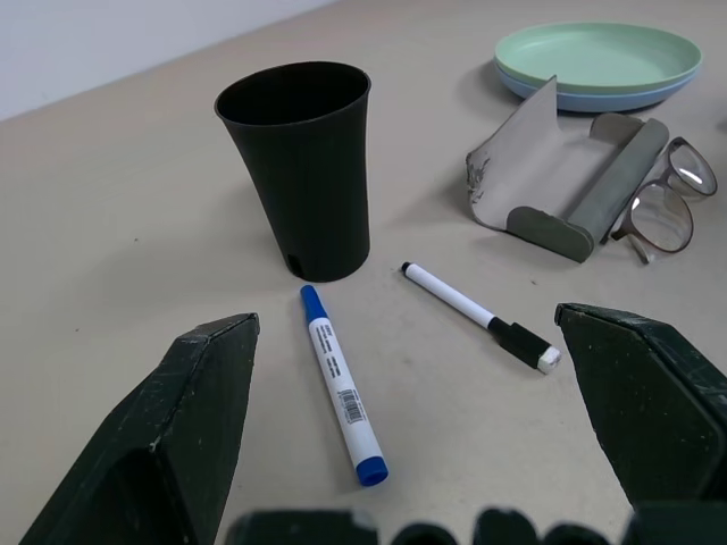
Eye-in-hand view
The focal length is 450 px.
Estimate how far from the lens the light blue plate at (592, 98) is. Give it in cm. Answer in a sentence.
In this image, the depth of the light blue plate at (592, 98) is roughly 35.0 cm.
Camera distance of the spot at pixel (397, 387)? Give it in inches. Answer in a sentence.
The spot at pixel (397, 387) appears at a camera distance of 8.2 in.
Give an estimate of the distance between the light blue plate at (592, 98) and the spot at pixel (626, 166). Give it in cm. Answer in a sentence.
The distance separating the light blue plate at (592, 98) and the spot at pixel (626, 166) is roughly 10.5 cm.
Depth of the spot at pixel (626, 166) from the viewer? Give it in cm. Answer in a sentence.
The spot at pixel (626, 166) is at a depth of 27.5 cm.
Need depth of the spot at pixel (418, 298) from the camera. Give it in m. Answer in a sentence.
The distance between the lens and the spot at pixel (418, 298) is 0.246 m.
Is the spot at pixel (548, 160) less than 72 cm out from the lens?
yep
